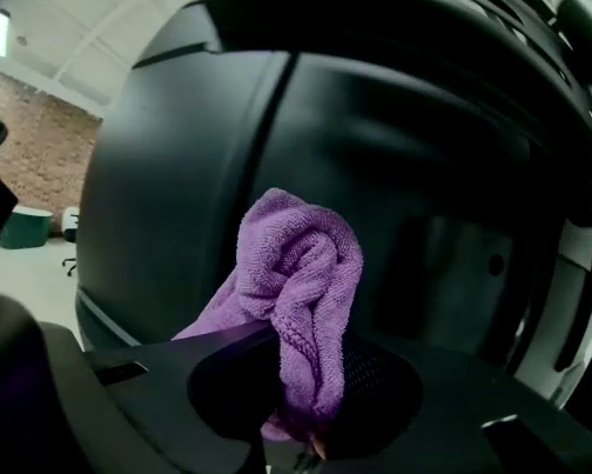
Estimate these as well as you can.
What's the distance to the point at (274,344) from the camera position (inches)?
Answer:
3.3 in.
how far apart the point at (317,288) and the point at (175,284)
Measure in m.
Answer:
0.132 m.
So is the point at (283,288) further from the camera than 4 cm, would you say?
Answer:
Yes.
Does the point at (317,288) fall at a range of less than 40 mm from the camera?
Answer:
No.
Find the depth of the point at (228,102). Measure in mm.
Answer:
133 mm.
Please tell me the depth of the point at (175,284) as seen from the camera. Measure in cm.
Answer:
14.4 cm.
